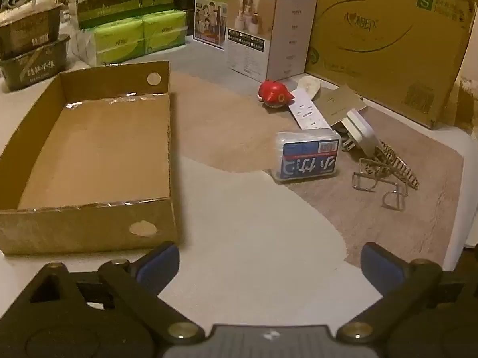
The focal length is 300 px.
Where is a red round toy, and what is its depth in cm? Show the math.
Location: (274, 91)
Endpoints: (260, 85), (289, 104)
Apparent size = sqrt((289 - 260)^2 + (104 - 85)^2) = 35 px
True size: about 5.9 cm
Depth = focal length * true size / apparent size = 300 * 5.9 / 35 = 50.6 cm
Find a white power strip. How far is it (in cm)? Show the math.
Location: (308, 110)
Endpoints: (295, 120), (315, 106)
Apparent size = sqrt((315 - 295)^2 + (120 - 106)^2) = 24 px
True size: about 4.0 cm
Depth = focal length * true size / apparent size = 300 * 4.0 / 24 = 50.0 cm
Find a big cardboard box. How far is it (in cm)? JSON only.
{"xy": [391, 27], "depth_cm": 48.0}
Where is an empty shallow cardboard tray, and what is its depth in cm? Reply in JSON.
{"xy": [91, 142], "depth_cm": 37.4}
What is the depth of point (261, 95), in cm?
49.3
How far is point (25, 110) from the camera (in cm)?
42.7
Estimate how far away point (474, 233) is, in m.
0.916
